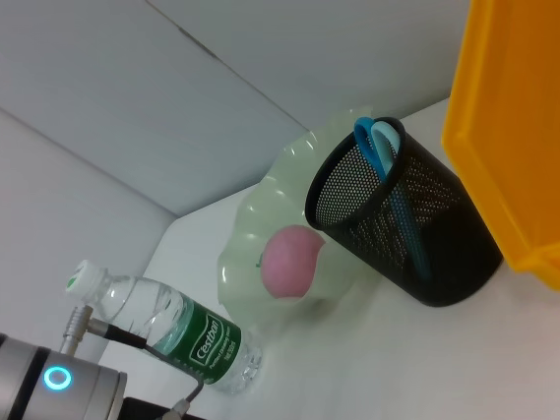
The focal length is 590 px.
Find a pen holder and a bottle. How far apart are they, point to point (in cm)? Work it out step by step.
Pen holder: at (443, 207), depth ≈ 35.8 cm
Bottle: at (200, 339), depth ≈ 50.2 cm
Offset in the image plane ≈ 19.3 cm
Depth offset = 50.2 − 35.8 = 14.4 cm
Total distance = √(offset in the image plane² + depth offset²) = √(19.3² + 14.4²) = 24.1 cm
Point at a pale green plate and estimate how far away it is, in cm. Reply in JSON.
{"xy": [275, 206], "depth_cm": 59.9}
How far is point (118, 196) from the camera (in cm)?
96.5
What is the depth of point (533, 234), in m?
0.282
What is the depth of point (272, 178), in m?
0.605
